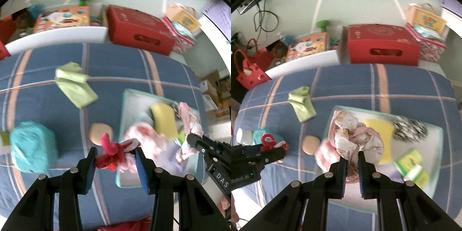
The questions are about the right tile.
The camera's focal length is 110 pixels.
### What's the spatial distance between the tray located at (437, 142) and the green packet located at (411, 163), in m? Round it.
0.10 m

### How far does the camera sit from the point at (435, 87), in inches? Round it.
11 in

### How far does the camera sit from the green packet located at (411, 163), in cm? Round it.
19 cm

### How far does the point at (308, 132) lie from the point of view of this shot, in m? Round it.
0.29 m

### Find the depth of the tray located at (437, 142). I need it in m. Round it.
0.21 m

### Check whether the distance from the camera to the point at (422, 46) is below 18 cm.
no

